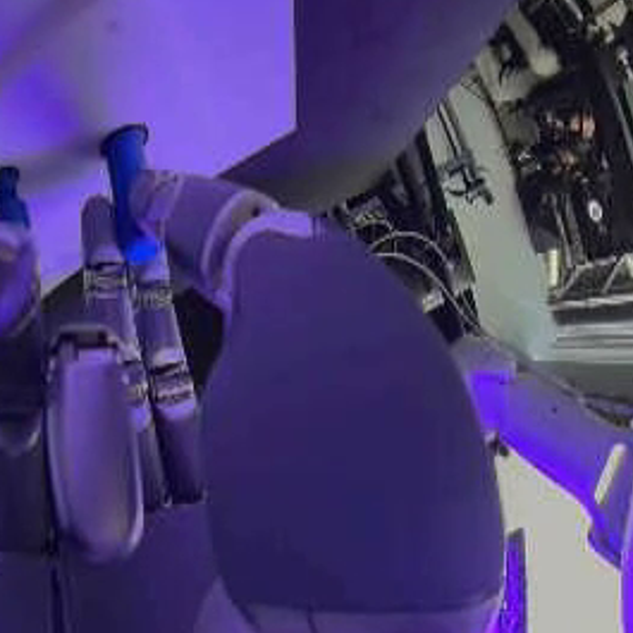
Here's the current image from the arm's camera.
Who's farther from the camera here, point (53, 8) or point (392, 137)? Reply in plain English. Farther: point (392, 137)
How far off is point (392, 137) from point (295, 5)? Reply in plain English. I get 28.6 cm.
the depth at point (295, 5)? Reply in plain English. Somewhere near 10.5 cm.
